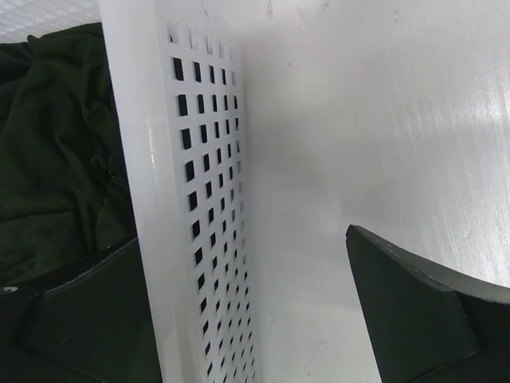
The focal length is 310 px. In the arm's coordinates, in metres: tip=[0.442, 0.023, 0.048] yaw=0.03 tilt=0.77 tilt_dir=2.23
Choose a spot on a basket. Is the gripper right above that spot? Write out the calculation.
Basket: pixel (199, 199)
Where the gripper would land: (253, 232)
Offset right in the picture ≈ 0.002 m
Offset up in the picture ≈ 0.027 m
Picture right, in the arm's axes = (cos(yaw), sin(yaw)) = (cos(0.03), sin(0.03)) = (1.000, 0.030)
Picture up, in the arm's axes = (-sin(yaw), cos(yaw)) = (-0.030, 1.000)
Move = offset right × picture right + offset up × picture up = 0.002 × (1.000, 0.030) + 0.027 × (-0.030, 1.000) = (0.001, 0.027) m
Goal = tip + move = (0.442, 0.023) + (0.001, 0.027) = (0.443, 0.050) m
Distance to move = √(0.001² + 0.027²) = 0.027 m
Lined up (within 0.02 m)? 0.027 ≥ 0.02, so no
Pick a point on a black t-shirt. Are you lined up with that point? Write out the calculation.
Black t-shirt: pixel (55, 159)
Where the gripper would land: (253, 232)
Offset right in the picture ≈ -0.117 m
Offset up in the picture ≈ 0.029 m
Picture right, in the arm's axes = (cos(yaw), sin(yaw)) = (cos(0.03), sin(0.03)) = (1.000, 0.030)
Picture up, in the arm's axes = (-sin(yaw), cos(yaw)) = (-0.030, 1.000)
Move = offset right × picture right + offset up × picture up = -0.117 × (1.000, 0.030) + 0.029 × (-0.030, 1.000) = (-0.118, 0.025) m
Goal = tip + move = (0.442, 0.023) + (-0.118, 0.025) = (0.324, 0.048) m
Distance to move = √((-0.118)² + 0.025²) = 0.121 m
Lined up (within 0.02 m)? 0.121 ≥ 0.02, so no
